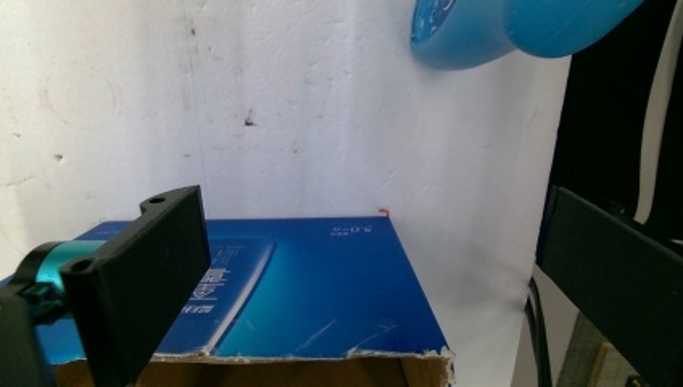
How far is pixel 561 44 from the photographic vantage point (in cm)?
12.9

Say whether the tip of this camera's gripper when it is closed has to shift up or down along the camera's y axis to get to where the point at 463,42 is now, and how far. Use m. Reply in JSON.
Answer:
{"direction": "up", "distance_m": 0.079}

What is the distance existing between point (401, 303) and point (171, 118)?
22.1 centimetres

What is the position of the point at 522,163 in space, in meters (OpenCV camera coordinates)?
(0.155, -0.026, 0.298)

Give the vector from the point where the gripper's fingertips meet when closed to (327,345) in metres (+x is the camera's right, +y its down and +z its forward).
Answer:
(-0.016, 0.065, 0.042)

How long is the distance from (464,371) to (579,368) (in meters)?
1.10

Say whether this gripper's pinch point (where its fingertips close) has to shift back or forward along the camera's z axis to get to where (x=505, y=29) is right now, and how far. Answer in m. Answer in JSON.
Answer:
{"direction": "forward", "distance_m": 0.022}

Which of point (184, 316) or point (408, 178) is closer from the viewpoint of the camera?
point (184, 316)

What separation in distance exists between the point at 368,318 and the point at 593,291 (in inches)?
4.31

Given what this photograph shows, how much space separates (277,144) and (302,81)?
0.173 feet

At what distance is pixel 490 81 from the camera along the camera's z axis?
277 millimetres

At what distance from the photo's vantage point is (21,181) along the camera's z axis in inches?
11.08

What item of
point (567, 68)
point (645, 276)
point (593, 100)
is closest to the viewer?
point (645, 276)

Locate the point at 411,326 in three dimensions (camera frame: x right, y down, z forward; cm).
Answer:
(3.3, 6.3, 16.6)

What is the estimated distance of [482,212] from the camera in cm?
31.0

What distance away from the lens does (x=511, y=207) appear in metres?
0.31

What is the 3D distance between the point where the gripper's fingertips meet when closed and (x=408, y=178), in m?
0.19

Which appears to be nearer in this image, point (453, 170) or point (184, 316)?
point (184, 316)

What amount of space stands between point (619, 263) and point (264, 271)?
180 mm

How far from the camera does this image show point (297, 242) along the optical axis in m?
0.26

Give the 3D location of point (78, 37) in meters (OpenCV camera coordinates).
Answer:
(-0.192, -0.113, 0.252)

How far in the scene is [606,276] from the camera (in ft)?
0.25

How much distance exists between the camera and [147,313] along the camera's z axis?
73 mm

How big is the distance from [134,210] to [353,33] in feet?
0.75

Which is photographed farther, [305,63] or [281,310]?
[305,63]

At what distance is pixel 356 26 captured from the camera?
260mm

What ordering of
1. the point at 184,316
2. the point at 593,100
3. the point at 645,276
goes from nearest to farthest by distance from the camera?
the point at 645,276 < the point at 184,316 < the point at 593,100
